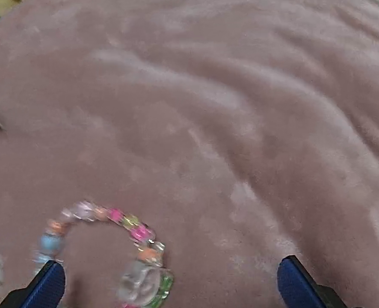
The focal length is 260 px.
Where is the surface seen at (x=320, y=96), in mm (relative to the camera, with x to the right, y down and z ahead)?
(91, -42, 165)

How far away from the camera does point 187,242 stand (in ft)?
0.39

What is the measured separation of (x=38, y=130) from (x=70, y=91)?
5.1 centimetres

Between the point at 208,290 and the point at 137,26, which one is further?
the point at 137,26

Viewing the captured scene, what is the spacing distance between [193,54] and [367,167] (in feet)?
0.56

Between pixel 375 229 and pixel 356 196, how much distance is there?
2.0 cm

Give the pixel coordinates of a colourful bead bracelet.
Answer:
(108,273)

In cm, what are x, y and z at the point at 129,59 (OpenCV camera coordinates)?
(-5.9, -9.7, 25.1)

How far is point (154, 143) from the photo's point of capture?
163 millimetres

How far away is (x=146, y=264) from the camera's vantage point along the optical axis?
0.11 metres

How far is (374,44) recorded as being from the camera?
0.20 metres

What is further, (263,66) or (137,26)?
(137,26)

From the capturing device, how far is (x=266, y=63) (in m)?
0.20

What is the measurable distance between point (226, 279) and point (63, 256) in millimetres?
85

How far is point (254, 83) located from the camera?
0.18 m

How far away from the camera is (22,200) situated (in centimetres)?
15.2

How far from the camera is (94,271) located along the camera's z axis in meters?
0.11

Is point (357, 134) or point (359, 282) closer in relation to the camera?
point (359, 282)
